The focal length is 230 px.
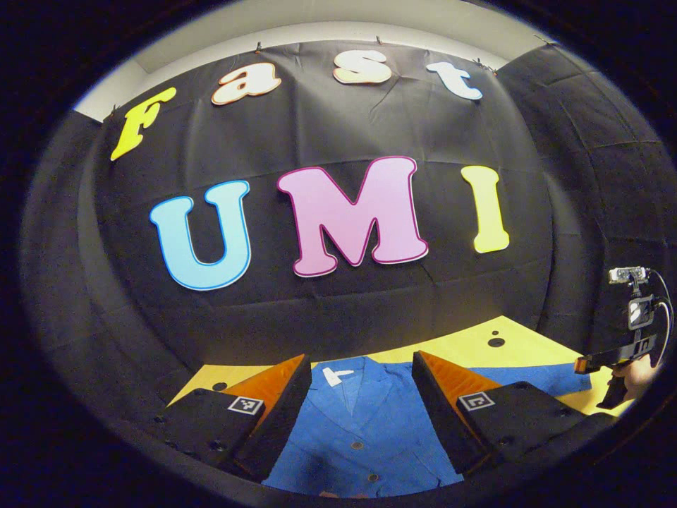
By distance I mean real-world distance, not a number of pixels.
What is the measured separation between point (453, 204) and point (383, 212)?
0.716 feet

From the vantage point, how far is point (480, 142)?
0.549 m

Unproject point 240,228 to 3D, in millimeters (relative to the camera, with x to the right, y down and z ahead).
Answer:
(-267, -80, 573)

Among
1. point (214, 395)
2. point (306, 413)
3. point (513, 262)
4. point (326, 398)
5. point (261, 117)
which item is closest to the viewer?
point (214, 395)

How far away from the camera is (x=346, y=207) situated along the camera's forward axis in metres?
0.573

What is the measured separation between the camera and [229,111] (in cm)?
51.7

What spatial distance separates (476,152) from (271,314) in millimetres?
854

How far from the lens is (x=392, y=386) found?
466 mm

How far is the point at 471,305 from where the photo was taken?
2.089 ft

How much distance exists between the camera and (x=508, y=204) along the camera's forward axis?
22.82 inches

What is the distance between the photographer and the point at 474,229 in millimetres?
591

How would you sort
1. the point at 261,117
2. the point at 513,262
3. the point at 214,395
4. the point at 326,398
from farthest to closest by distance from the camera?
the point at 513,262
the point at 261,117
the point at 326,398
the point at 214,395

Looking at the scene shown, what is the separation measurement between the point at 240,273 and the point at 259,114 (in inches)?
21.21

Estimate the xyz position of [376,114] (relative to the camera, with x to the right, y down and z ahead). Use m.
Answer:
(0.103, -0.465, 0.537)

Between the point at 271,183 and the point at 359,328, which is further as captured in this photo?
the point at 359,328

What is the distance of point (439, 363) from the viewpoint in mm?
112

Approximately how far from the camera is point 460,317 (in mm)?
644

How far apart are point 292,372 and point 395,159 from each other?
607 millimetres

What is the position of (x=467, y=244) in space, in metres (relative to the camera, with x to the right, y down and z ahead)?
(0.387, -0.035, 0.598)

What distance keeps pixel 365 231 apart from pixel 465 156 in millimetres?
424

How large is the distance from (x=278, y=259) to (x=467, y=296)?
23.35 inches

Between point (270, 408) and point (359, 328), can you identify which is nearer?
point (270, 408)

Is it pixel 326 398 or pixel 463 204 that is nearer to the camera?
pixel 326 398
